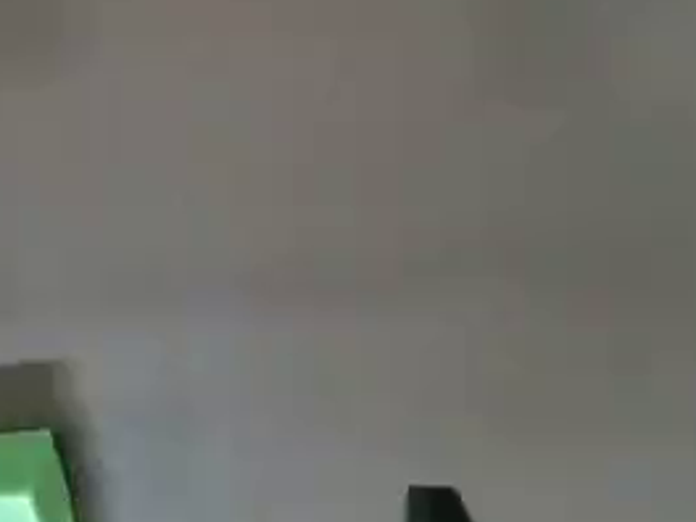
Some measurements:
Which is further into the scene, the spot at (185, 170) or the spot at (681, 460)? My answer is the spot at (681, 460).
How much is the distance from the spot at (681, 460) to the spot at (185, 170)? Round it. ~12 cm
Depth estimate for the spot at (554, 491), please. Round it. Around 22 cm.
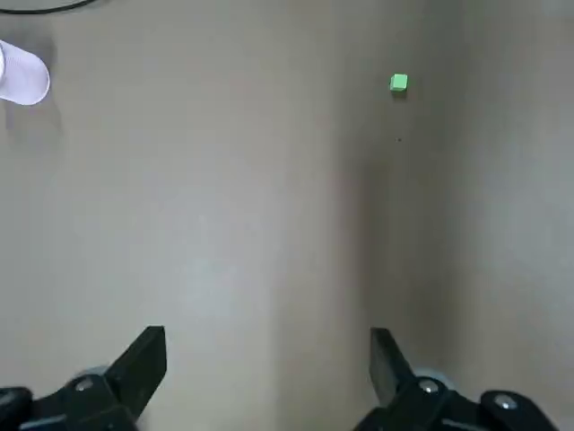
How much is the distance from the spot at (488, 87) to the spot at (33, 96)? Round it. ~73 cm
Depth estimate for the spot at (112, 389), please. Round it. Around 10 cm.
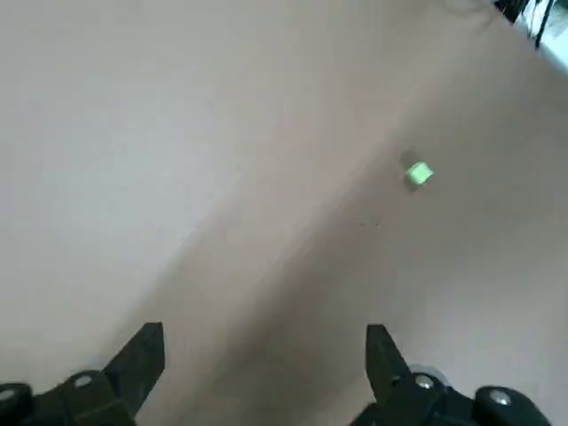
How much is the distance from the spot at (100, 193) to the spot at (248, 224)? Round it. ~21 cm
Depth estimate for the spot at (65, 358), please. Round it. Around 53 cm.
